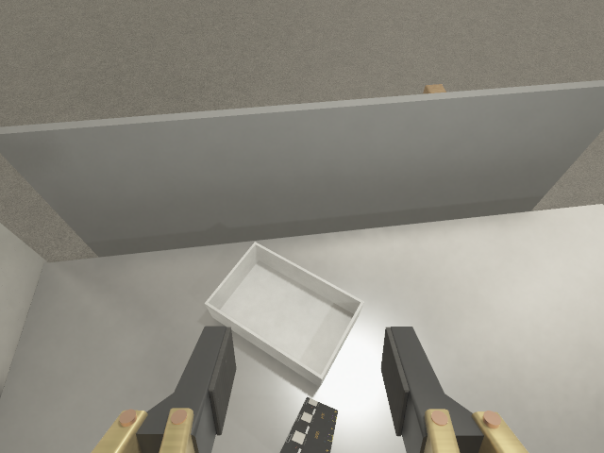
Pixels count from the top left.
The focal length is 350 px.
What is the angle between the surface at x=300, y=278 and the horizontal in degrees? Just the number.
89
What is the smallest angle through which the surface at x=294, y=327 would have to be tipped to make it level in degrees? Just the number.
0
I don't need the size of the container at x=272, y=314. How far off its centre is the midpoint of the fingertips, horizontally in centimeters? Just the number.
20
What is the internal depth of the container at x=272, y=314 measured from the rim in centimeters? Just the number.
6
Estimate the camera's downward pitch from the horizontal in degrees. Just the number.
55
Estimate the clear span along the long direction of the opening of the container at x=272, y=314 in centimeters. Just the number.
22
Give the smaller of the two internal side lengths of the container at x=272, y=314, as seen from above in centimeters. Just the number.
14
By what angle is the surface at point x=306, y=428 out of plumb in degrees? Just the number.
28
